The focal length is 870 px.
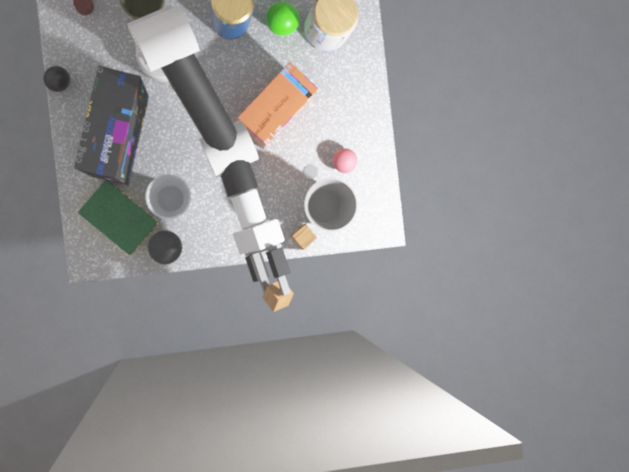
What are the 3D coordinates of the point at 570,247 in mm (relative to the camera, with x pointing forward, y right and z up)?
(2333, 687, -31)

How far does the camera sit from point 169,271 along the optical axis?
1.47 meters

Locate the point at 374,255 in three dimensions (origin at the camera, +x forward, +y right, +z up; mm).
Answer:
(2266, 157, -50)

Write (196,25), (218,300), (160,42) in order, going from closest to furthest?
1. (160,42)
2. (196,25)
3. (218,300)

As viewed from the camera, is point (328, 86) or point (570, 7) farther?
point (570, 7)

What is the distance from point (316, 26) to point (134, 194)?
411mm

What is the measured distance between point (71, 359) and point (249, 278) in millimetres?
487

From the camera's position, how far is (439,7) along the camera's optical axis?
228.3cm

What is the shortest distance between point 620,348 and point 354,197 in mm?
1267

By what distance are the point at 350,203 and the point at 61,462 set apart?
0.60 metres

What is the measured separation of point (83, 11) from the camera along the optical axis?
1.42 m

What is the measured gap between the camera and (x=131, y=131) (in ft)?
4.31

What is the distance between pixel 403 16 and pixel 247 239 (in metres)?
1.15

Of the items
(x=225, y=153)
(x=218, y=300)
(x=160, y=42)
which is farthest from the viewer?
(x=218, y=300)

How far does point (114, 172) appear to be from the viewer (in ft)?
4.11

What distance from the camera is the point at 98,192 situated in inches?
56.17

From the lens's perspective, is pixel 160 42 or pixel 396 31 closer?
pixel 160 42

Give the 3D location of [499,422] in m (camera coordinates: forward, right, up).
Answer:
(2.311, 0.492, -0.494)

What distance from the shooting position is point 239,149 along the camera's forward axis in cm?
131.5

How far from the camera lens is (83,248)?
1.45 meters

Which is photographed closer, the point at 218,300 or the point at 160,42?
the point at 160,42

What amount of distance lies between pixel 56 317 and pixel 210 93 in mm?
1127

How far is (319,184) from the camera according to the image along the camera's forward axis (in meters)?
1.42
